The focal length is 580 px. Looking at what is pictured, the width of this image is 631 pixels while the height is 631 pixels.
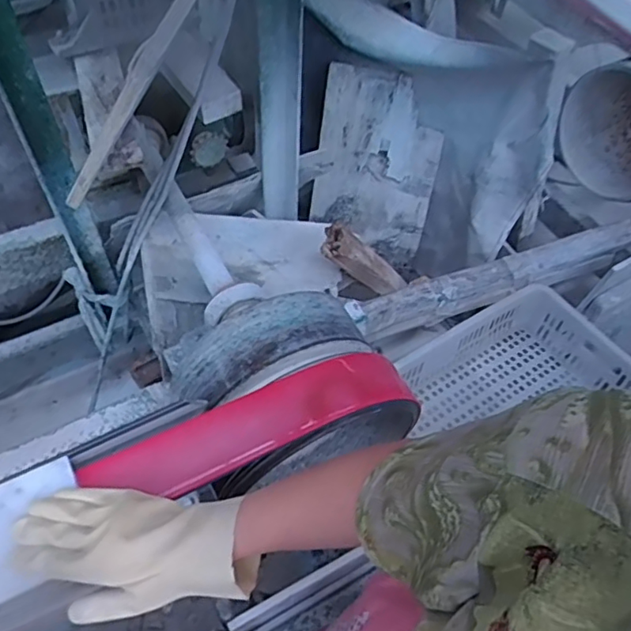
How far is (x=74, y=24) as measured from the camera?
91.8 centimetres

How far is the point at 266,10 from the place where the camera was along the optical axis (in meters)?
0.80

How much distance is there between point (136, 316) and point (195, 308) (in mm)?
204

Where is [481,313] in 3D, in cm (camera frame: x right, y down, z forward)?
(37.5, -0.4, 130.5)

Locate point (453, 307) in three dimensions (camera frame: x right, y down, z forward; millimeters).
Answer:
(316, -17, 1321)

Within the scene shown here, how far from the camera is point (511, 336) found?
1374 mm

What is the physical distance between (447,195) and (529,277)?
296 mm

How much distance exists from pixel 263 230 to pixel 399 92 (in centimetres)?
51.0

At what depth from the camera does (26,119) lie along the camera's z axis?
75.9 centimetres

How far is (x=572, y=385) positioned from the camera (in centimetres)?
136.8

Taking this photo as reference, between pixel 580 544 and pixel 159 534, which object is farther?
pixel 159 534

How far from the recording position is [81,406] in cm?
147.7

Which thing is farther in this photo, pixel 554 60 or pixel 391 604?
pixel 554 60

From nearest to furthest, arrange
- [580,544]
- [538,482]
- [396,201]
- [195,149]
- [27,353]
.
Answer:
[580,544] < [538,482] < [195,149] < [27,353] < [396,201]

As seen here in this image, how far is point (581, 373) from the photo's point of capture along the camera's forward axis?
135.6cm

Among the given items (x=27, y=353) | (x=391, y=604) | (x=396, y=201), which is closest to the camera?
(x=391, y=604)

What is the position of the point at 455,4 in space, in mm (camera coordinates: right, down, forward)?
(329, -730, 1351)

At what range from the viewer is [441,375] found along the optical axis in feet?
4.27

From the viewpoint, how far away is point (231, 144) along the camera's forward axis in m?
1.22

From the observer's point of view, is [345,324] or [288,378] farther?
[345,324]

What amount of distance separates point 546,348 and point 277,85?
2.950 feet

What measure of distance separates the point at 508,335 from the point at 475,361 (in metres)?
0.11

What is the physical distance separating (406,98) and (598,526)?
1280mm
